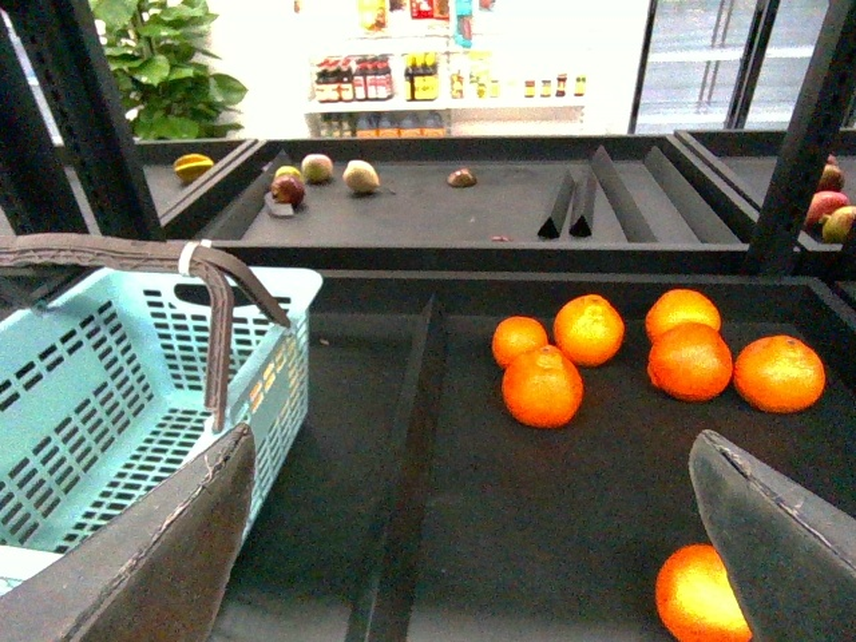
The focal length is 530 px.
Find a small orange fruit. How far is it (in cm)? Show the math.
Position in the image: (780, 375)
Opposite edges: (779, 336), (779, 412)
Apparent size = 412 - 336 = 76 px
Real size ≈ 9.2 cm
Depth = focal length * real size / apparent size = 530 * 9.2 / 76 = 64.2 cm
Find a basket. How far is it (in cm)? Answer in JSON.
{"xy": [111, 401], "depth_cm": 61.7}
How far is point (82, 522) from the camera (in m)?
0.55
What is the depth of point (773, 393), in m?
0.62
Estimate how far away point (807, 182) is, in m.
0.73
